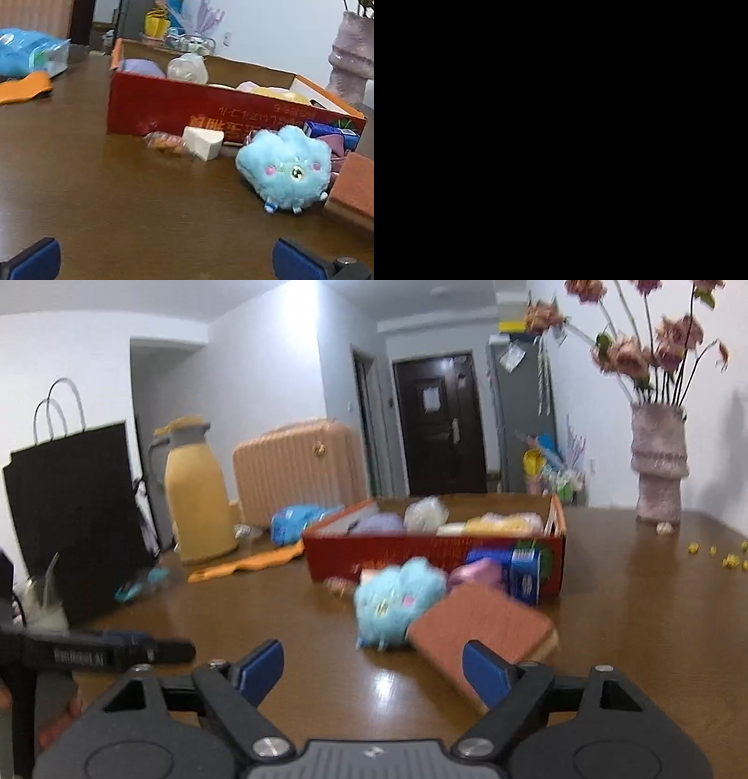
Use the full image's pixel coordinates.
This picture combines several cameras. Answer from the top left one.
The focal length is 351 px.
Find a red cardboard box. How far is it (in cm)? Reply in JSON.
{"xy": [206, 112], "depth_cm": 37.9}
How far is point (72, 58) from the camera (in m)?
0.68
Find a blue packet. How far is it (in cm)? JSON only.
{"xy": [19, 54], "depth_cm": 48.0}
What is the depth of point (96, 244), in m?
0.22
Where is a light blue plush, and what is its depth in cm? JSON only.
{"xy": [284, 166], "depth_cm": 29.6}
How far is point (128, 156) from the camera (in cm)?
34.0
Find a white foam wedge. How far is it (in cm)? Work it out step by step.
Position in the image: (203, 141)
Endpoints: (199, 158), (204, 128)
Span in pixels = √((204 − 199)² + (158 − 128)²) = 30 px
Actual span ≈ 3.3 cm
Distance from the camera = focal length × actual span / span in pixels = 351 × 3.3 / 30 = 38.6 cm
